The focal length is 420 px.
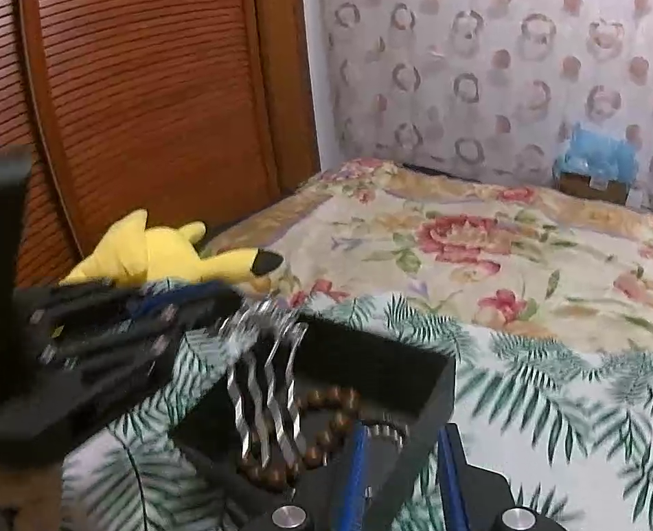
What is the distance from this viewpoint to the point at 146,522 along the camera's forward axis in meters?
0.230

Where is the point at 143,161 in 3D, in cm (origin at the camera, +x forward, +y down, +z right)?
(101.4, -28.2, -48.1)

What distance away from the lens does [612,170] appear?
149.6cm

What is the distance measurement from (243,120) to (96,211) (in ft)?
1.809

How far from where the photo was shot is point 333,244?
43.23 inches

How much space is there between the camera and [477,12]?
5.240ft

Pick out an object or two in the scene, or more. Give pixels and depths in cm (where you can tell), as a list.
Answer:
- brown wooden bead bracelet [323, 419]
- floral quilt [509, 253]: 95.8 cm
- yellow plush toy [165, 253]: 75.1 cm
- shallow black rectangular tray [405, 378]: 25.7 cm
- palm-leaf-print white cloth [577, 419]: 23.3 cm

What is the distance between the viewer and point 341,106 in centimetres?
225.7

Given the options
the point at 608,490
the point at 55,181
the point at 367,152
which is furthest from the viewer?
the point at 367,152

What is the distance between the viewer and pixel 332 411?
277 mm

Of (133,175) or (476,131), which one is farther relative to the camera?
(476,131)

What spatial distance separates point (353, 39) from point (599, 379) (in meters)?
2.051

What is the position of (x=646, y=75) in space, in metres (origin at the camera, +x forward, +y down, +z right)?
(1.290, -0.889, 1.279)

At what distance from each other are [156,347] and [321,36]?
2323 mm

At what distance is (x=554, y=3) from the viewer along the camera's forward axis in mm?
1383

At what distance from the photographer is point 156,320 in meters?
0.182

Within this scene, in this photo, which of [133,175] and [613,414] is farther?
[133,175]

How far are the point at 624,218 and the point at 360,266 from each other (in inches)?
31.26
